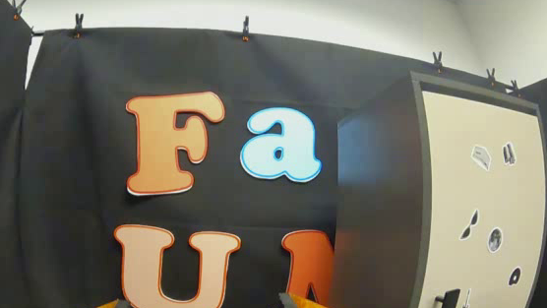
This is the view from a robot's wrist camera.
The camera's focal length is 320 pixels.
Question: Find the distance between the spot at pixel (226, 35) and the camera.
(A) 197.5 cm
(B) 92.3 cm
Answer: (B) 92.3 cm

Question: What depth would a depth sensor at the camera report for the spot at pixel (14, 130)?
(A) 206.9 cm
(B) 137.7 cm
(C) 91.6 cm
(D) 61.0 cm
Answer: (D) 61.0 cm

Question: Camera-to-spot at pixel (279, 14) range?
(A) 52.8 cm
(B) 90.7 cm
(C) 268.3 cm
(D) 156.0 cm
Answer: (D) 156.0 cm

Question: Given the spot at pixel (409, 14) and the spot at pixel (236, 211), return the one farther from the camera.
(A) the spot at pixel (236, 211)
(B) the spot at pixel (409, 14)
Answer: (B) the spot at pixel (409, 14)

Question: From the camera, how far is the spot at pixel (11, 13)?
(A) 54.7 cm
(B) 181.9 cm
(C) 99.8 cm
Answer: (A) 54.7 cm

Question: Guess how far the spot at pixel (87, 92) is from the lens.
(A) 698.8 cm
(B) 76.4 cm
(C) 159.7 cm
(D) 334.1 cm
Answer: (B) 76.4 cm

